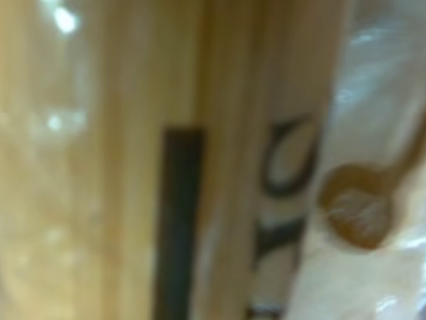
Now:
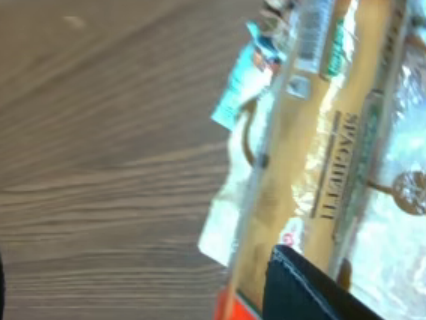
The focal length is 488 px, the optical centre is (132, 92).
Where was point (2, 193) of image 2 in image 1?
out of view
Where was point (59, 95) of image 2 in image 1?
out of view
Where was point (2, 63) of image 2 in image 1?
out of view
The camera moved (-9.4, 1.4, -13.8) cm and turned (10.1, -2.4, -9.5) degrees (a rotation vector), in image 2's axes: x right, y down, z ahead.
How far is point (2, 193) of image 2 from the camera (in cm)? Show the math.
Match in image 1: out of view, so can't triangulate
Depth by eye ≈ 49.9 cm
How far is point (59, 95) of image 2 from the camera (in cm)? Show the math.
Match in image 1: out of view, so can't triangulate
Depth by eye ≈ 47.1 cm
